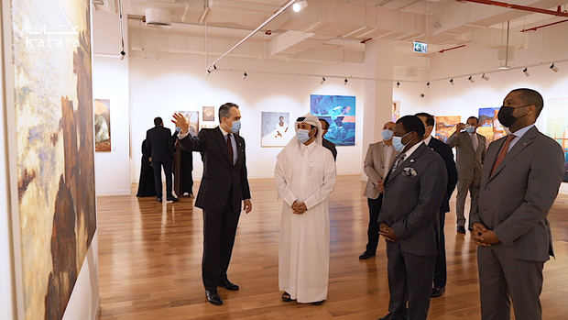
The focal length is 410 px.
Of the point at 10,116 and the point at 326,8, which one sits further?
the point at 326,8

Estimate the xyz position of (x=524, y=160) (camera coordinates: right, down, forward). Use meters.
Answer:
(1.50, 0.01, 2.55)

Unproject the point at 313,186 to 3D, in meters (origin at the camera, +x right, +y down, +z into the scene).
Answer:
(0.28, 0.25, 3.81)

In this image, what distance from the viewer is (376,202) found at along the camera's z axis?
5219mm

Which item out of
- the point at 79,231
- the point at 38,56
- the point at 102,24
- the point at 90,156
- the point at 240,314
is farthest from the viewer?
the point at 102,24

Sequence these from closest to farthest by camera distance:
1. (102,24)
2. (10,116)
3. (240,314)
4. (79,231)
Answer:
(10,116) → (79,231) → (240,314) → (102,24)

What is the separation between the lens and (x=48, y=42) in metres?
1.57

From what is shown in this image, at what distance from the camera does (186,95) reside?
13.4 meters

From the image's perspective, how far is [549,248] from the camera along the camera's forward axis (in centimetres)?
263

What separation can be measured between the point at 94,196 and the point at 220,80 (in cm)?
1092

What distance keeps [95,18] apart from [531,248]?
33.5ft

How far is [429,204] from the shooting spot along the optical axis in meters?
3.00

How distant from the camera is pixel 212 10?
8.00m

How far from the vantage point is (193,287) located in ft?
14.4

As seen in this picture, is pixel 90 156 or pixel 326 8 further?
pixel 326 8

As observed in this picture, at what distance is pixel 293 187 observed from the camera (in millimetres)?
3869

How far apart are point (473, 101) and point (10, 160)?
15599mm

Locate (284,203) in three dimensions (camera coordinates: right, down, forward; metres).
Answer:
(0.00, 0.42, 3.97)

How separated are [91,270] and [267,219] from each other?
4.93 metres

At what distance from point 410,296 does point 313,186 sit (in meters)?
1.25

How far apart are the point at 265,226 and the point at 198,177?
7033 millimetres

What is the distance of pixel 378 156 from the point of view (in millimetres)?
5129

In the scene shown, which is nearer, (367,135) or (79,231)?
(79,231)
